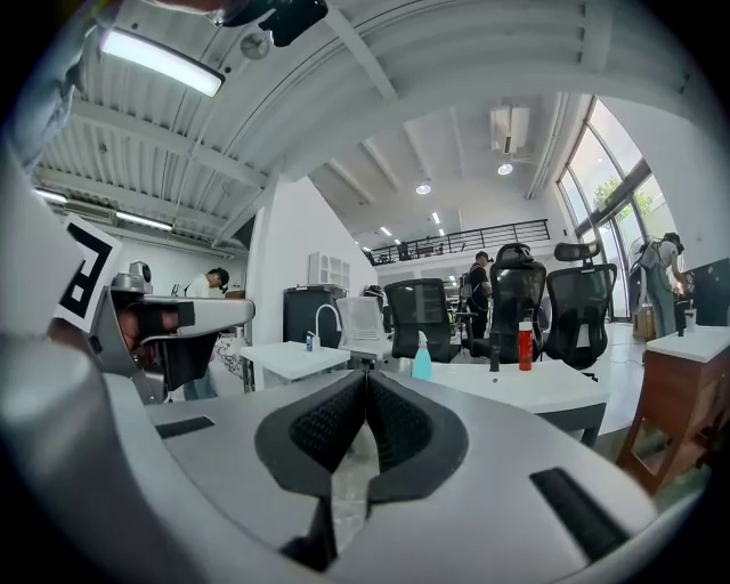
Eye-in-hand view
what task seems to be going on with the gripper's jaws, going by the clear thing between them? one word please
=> gripping
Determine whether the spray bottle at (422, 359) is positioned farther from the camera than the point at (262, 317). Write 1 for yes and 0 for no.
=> 0
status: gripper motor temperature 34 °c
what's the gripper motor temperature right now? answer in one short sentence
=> the gripper motor is at 34 °c.
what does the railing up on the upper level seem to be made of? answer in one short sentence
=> it looks like it's made of dark metal.
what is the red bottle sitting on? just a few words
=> on a white table
